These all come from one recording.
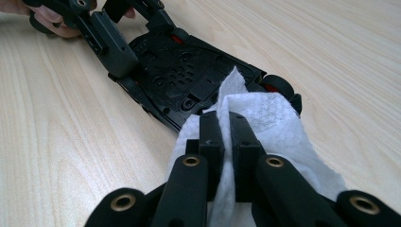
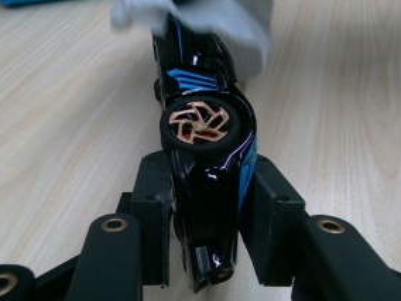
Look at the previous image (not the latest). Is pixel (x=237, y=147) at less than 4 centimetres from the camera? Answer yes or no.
No
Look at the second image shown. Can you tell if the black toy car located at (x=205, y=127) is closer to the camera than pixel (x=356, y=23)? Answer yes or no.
Yes
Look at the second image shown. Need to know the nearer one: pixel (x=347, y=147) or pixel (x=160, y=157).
Pixel (x=160, y=157) is nearer.
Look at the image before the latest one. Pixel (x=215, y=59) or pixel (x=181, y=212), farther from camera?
It's pixel (x=215, y=59).
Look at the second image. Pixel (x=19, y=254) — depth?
It's 12.2 centimetres away.
